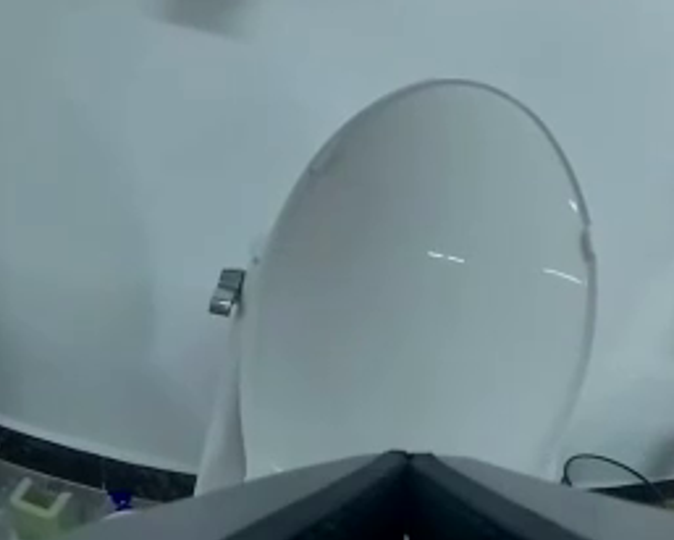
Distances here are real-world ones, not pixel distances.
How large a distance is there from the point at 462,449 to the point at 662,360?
2.624ft

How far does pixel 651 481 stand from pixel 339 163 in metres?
1.348

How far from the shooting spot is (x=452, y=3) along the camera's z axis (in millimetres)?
547

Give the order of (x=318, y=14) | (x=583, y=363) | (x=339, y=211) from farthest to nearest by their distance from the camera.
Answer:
(x=318, y=14) > (x=583, y=363) > (x=339, y=211)

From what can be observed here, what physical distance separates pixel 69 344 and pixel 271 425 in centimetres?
51.5

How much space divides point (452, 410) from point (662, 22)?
0.873 m

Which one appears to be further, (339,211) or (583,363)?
(583,363)

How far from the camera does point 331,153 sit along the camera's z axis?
0.337 metres

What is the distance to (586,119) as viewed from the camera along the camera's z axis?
61.4cm

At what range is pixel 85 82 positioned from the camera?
0.547m

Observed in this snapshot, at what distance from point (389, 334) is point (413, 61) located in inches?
17.65

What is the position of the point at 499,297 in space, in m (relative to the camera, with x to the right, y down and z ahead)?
(0.160, 0.028, 0.368)

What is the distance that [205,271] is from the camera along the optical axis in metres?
0.631

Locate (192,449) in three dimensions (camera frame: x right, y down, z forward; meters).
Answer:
(-0.280, 0.339, 0.711)

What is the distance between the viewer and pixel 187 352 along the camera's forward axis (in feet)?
2.175

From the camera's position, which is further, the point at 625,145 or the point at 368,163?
the point at 625,145

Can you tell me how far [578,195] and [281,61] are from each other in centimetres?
45.7

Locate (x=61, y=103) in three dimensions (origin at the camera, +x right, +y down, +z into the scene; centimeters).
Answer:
(-44.4, -25.9, 55.2)

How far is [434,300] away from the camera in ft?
1.180

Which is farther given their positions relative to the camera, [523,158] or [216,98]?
[216,98]

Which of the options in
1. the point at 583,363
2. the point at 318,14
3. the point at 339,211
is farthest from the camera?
the point at 318,14

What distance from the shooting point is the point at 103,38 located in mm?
532

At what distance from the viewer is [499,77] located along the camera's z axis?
58.3cm
